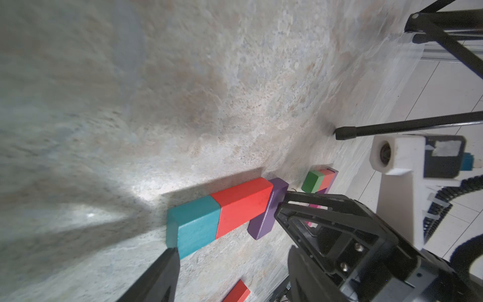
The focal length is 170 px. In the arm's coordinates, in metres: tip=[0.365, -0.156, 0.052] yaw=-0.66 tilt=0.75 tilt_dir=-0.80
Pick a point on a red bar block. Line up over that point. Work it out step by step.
Red bar block: at (239, 288)
Going straight down, the gripper lands at: (210, 226)
Offset right in the picture ≈ 0.040 m
Offset up in the picture ≈ -0.170 m
Picture right, in the arm's axes = (cos(yaw), sin(yaw)) = (cos(-0.66), sin(-0.66)) = (0.790, -0.613)
Picture up, in the arm's axes = (-sin(yaw), cos(yaw)) = (0.613, 0.790)
Move = offset right × picture right + offset up × picture up = 0.040 × (0.790, -0.613) + (-0.170) × (0.613, 0.790) = (-0.073, -0.159) m
New position = tip + move = (0.365, -0.156) + (-0.073, -0.159) = (0.292, -0.315) m
Length of the move = √((-0.073)² + (-0.159)²) = 0.175 m
Lined up before the move (within 0.02 m)? 0.175 ≥ 0.02, so no
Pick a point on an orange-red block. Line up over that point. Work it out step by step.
Orange-red block: at (242, 200)
Going straight down, the gripper lands at: (210, 226)
Offset right in the picture ≈ 0.028 m
Offset up in the picture ≈ 0.003 m
Picture right, in the arm's axes = (cos(yaw), sin(yaw)) = (cos(-0.66), sin(-0.66)) = (0.790, -0.613)
Picture up, in the arm's axes = (-sin(yaw), cos(yaw)) = (0.613, 0.790)
Move = offset right × picture right + offset up × picture up = 0.028 × (0.790, -0.613) + 0.003 × (0.613, 0.790) = (0.024, -0.015) m
New position = tip + move = (0.365, -0.156) + (0.024, -0.015) = (0.389, -0.171) m
Length of the move = √(0.024² + (-0.015)²) = 0.028 m
Lined up before the move (within 0.02 m)? 0.028 ≥ 0.02, so no
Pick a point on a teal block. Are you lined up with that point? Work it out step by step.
Teal block: at (192, 225)
Going straight down, the gripper lands at: (210, 226)
Offset right in the picture ≈ -0.012 m
Offset up in the picture ≈ 0.011 m
Picture right, in the arm's axes = (cos(yaw), sin(yaw)) = (cos(-0.66), sin(-0.66)) = (0.790, -0.613)
Picture up, in the arm's axes = (-sin(yaw), cos(yaw)) = (0.613, 0.790)
Move = offset right × picture right + offset up × picture up = -0.012 × (0.790, -0.613) + 0.011 × (0.613, 0.790) = (-0.003, 0.016) m
New position = tip + move = (0.365, -0.156) + (-0.003, 0.016) = (0.362, -0.140) m
Length of the move = √((-0.003)² + 0.016²) = 0.016 m
Lined up (within 0.02 m)? 0.016 < 0.02, so yes
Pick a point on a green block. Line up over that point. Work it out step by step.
Green block: at (314, 178)
Going straight down, the gripper lands at: (210, 226)
Offset right in the picture ≈ 0.176 m
Offset up in the picture ≈ -0.059 m (measured in the arm's xy plane; from this camera angle, the point appears above the landing spot)
Picture right, in the arm's axes = (cos(yaw), sin(yaw)) = (cos(-0.66), sin(-0.66)) = (0.790, -0.613)
Picture up, in the arm's axes = (-sin(yaw), cos(yaw)) = (0.613, 0.790)
Move = offset right × picture right + offset up × picture up = 0.176 × (0.790, -0.613) + (-0.059) × (0.613, 0.790) = (0.103, -0.154) m
New position = tip + move = (0.365, -0.156) + (0.103, -0.154) = (0.468, -0.310) m
Length of the move = √(0.103² + (-0.154)²) = 0.185 m
Lined up before the move (within 0.02 m)? 0.185 ≥ 0.02, so no
